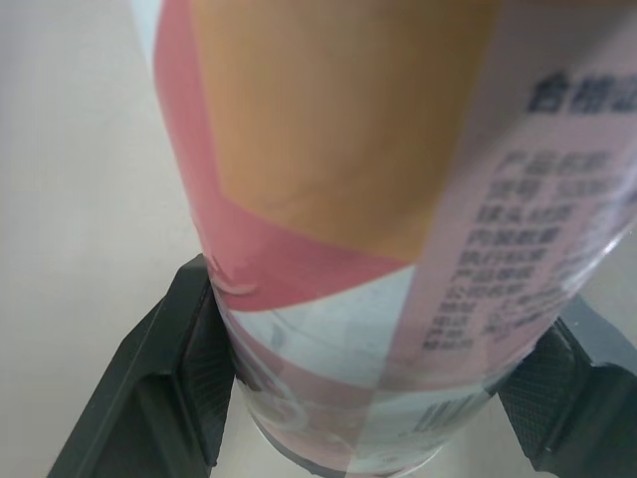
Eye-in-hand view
Distance of the spot at pixel column 533, row 411 from the lens? [m] Just the number.
=> 0.067
Depth of the spot at pixel column 334, row 451 from the viewer? [m] Just the number.
=> 0.068
How far back from the lens is the spot at pixel column 307, row 37? [m] Just the number.
=> 0.037
How far is the spot at pixel column 307, row 37 away from the spot at pixel column 575, row 429? [m] Just the number.
=> 0.069
how far away is the spot at pixel column 575, row 429 from the camera in this shot
[m] Just the number.
=> 0.061
At what distance from the camera does the spot at pixel column 115, row 230 appear? [m] Just the number.
=> 0.118
Let me know the depth of the spot at pixel column 431, row 229. [m] Just the number.
=> 0.046
Does the spot at pixel column 147, row 333 sit beyond the 0.13 meters mark from the camera? Reply YES or NO.
=> NO
